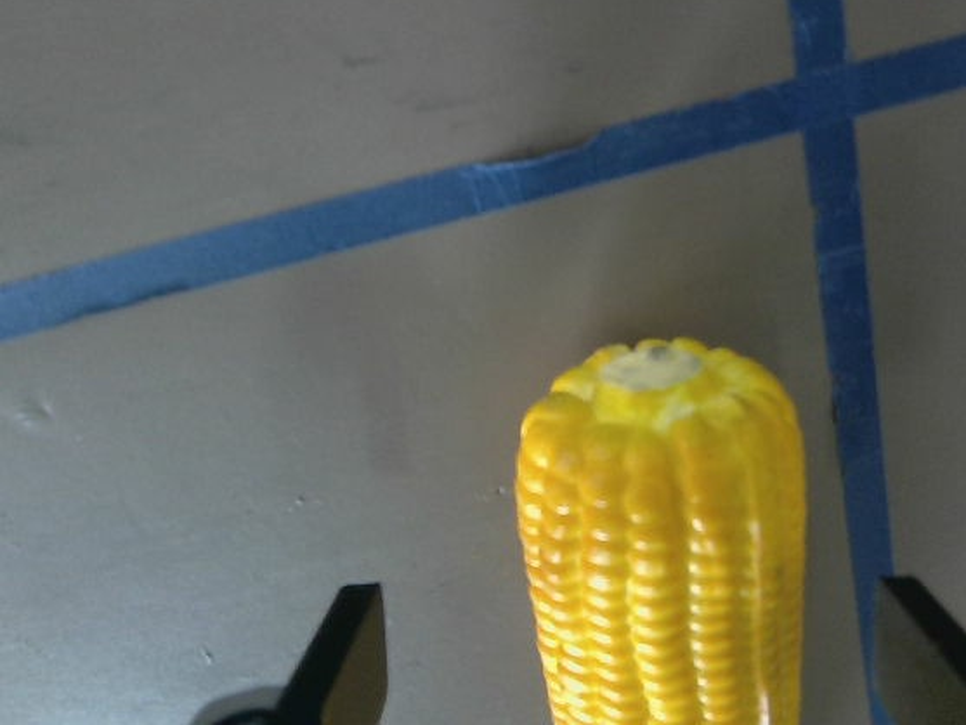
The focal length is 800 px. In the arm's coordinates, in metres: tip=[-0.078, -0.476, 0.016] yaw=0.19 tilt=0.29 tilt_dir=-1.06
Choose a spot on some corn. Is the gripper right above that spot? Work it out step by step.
Corn: pixel (661, 474)
Where the gripper would land: (621, 599)
Error right in the image ~ 0.002 m
Error up in the image ~ 0.043 m
Image right, in the arm's axes = (cos(yaw), sin(yaw)) = (cos(0.19), sin(0.19)) = (0.982, 0.189)
Image up, in the arm's axes = (-sin(yaw), cos(yaw)) = (-0.189, 0.982)
Move = error right * image right + error up * image up = 0.002 * (0.982, 0.189) + 0.043 * (-0.189, 0.982) = (-0.006, 0.043) m
Goal = tip + move = (-0.078, -0.476) + (-0.006, 0.043) = (-0.084, -0.433) m
Distance to move = sqrt((-0.006)**2 + 0.043**2) = 0.043 m
Lined up (within 0.02 m)? 0.043 >= 0.02, so no
